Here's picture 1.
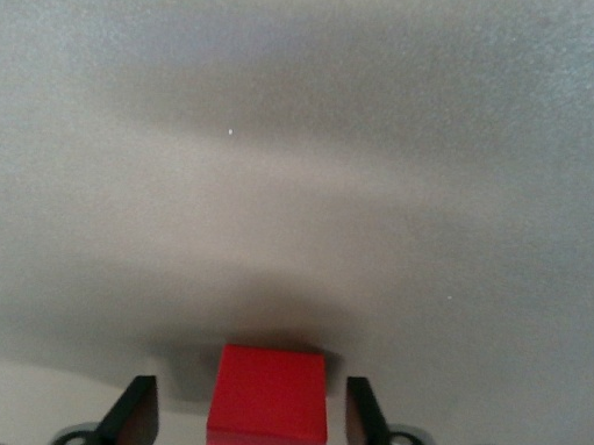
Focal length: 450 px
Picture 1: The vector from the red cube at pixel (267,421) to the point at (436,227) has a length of 7.3cm.
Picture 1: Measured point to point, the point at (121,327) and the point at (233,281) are 4.3cm apart.
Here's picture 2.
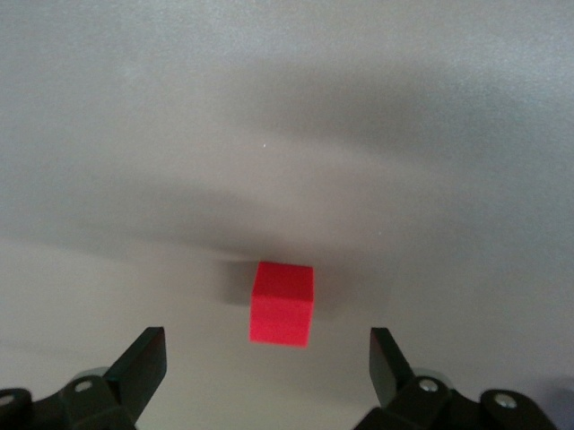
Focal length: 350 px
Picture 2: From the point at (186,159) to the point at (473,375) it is 23.9cm.
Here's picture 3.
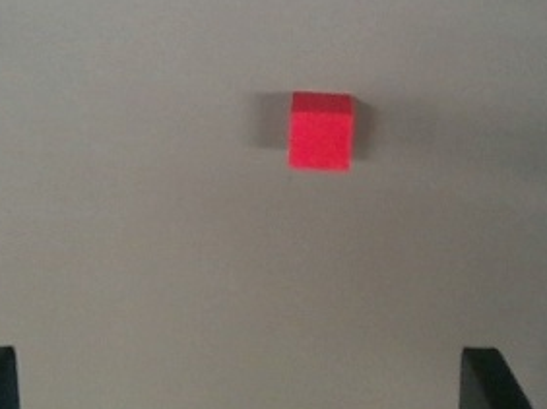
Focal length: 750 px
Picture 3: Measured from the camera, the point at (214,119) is 44.9cm away.
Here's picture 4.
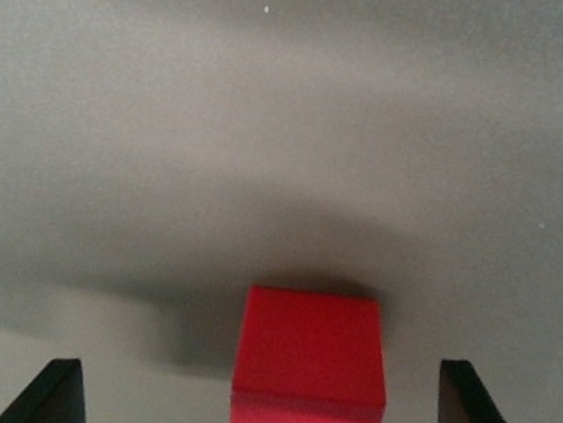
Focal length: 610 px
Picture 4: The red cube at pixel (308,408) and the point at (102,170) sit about 7.2cm from each other.
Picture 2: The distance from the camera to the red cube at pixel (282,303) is 18.1cm.
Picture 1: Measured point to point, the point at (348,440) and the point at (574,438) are 8.5cm apart.
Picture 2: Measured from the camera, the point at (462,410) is 10.0cm away.
